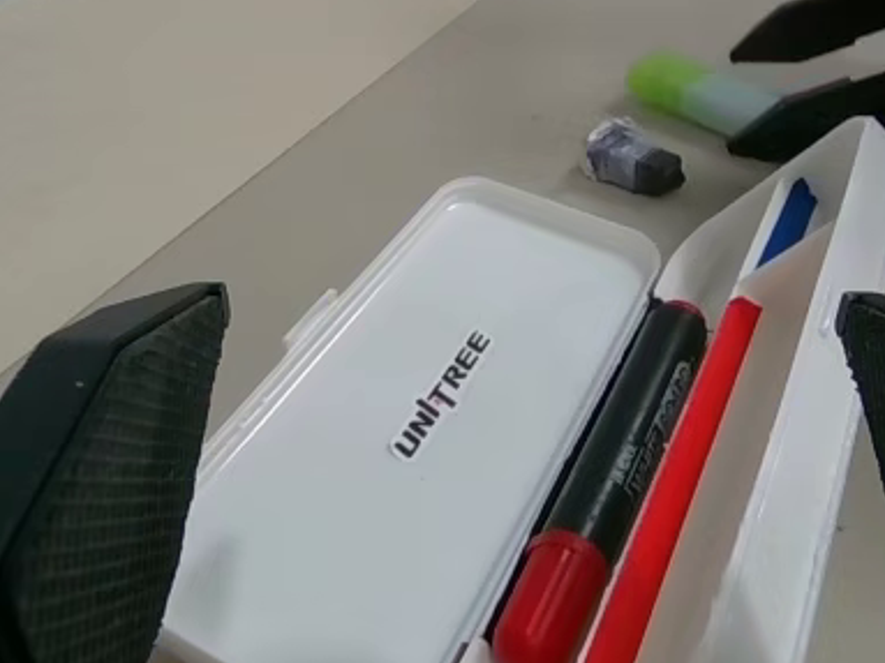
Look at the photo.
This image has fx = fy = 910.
1. Distance from the pale green marker at [673, 84] to the case at [375, 488]?
a. 60 millimeters
b. 120 millimeters
c. 240 millimeters
c
2. Tell me how wide the pale green marker is.
25 millimeters
3. Tell me how far into the scene the pale green marker sits, measured from the camera.
a. 111 millimeters
b. 401 millimeters
c. 171 millimeters
d. 262 millimeters
b
